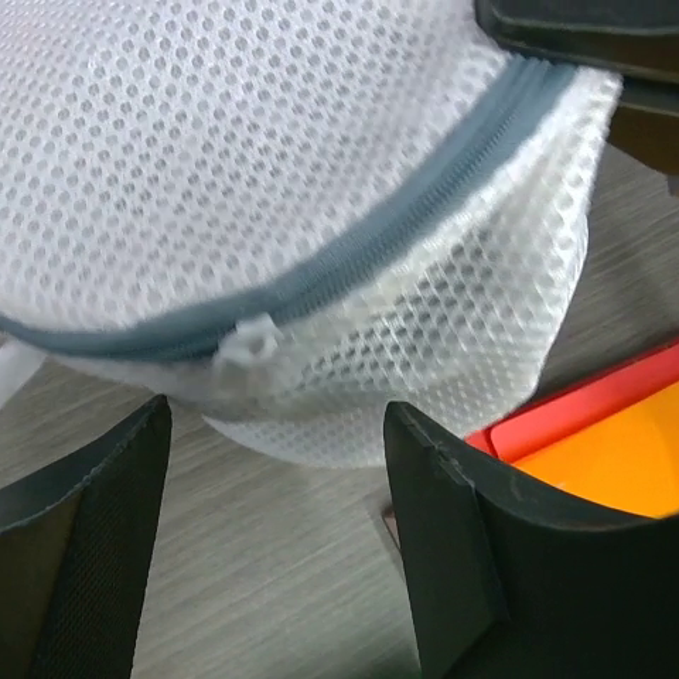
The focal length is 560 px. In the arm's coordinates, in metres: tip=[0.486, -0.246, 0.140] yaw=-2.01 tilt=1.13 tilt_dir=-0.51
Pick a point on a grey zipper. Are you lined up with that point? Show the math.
Grey zipper: at (408, 212)
Where the gripper would land if it went straight down: (283, 410)
Gap right in the image ≈ 0.016 m
Gap up in the image ≈ 0.030 m
Image right, in the arm's axes = (cos(yaw), sin(yaw)) = (cos(-2.01), sin(-2.01)) = (-0.425, -0.905)
Image up, in the arm's axes = (-sin(yaw), cos(yaw)) = (0.905, -0.425)
Move = gap right × image right + gap up × image up = 0.016 × (-0.425, -0.905) + 0.030 × (0.905, -0.425) = (0.020, -0.027) m
New position = tip + move = (0.486, -0.246) + (0.020, -0.027) = (0.506, -0.273) m
Distance to move = √(0.020² + (-0.027)²) = 0.034 m
Lined up (within 0.02 m)? 0.034 ≥ 0.02, so no
